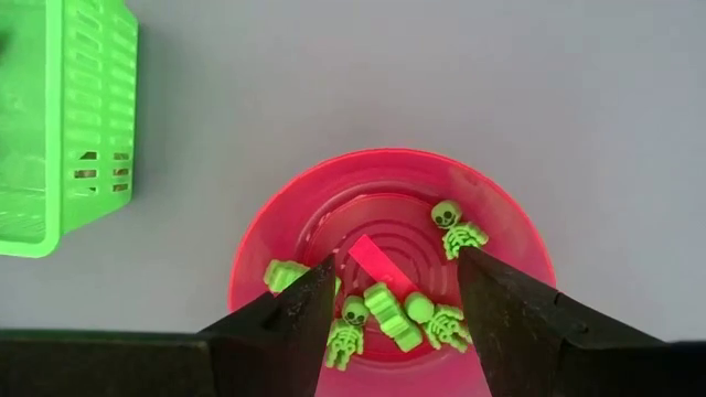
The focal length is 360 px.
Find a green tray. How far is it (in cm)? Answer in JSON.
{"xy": [67, 38], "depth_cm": 11.7}
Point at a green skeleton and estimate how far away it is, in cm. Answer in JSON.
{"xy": [344, 343], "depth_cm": 16.2}
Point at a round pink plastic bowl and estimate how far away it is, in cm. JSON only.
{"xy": [368, 193], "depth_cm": 16.4}
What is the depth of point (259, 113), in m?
0.169
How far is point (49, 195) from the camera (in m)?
0.118
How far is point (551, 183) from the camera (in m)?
0.167
